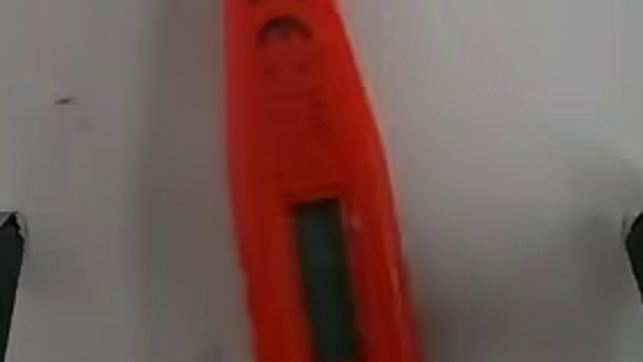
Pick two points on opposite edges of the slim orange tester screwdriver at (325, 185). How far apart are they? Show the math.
Physical size ≈ 1.6 cm
Opposite edges: (234, 200), (385, 176)
Apparent size = √((385 - 234)² + (200 - 176)²) = 153 px
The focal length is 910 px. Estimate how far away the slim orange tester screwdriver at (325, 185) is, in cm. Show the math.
Distance from the camera = focal length × physical size / apparent size = 910 × 1.6 / 153 = 9.5 cm
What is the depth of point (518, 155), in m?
0.10
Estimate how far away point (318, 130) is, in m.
0.09
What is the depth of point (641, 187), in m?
0.10
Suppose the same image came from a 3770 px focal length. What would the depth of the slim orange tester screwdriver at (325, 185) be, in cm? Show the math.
Distance from the camera = focal length × physical size / apparent size = 3770 × 1.6 / 153 = 39.4 cm
